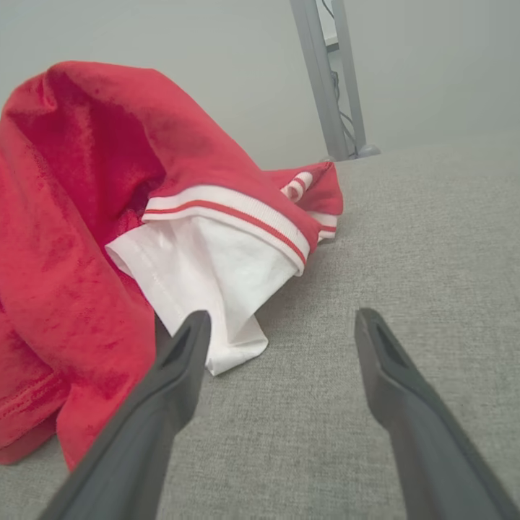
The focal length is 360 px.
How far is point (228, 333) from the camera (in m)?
0.177
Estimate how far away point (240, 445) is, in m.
0.154
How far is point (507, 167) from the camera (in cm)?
25.8
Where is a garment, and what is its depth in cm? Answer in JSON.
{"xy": [113, 170], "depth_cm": 22.7}
